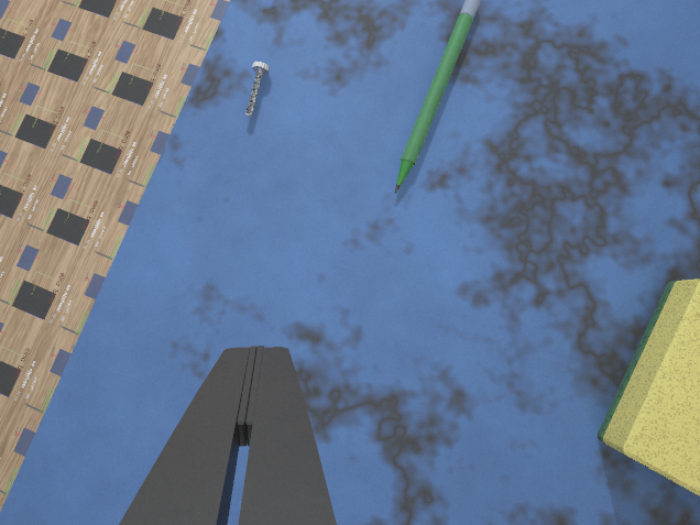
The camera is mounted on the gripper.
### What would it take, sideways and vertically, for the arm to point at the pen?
Right by 9.6 cm, then up by 2.1 cm

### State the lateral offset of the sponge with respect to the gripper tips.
Right by 20.5 cm

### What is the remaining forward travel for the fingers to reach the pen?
About 26.3 cm

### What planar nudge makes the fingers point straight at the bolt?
Left by 2.5 cm, then up by 2.0 cm

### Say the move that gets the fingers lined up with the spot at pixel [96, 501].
Left by 12.4 cm, then down by 21.8 cm

